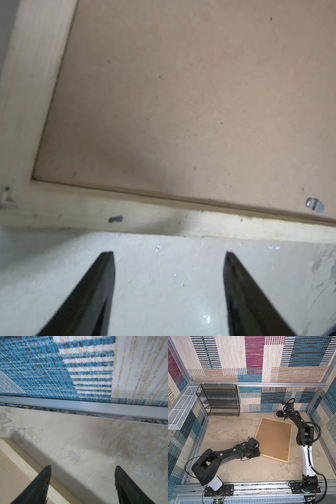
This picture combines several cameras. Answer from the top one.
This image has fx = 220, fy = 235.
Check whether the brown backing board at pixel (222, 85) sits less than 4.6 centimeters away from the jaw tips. no
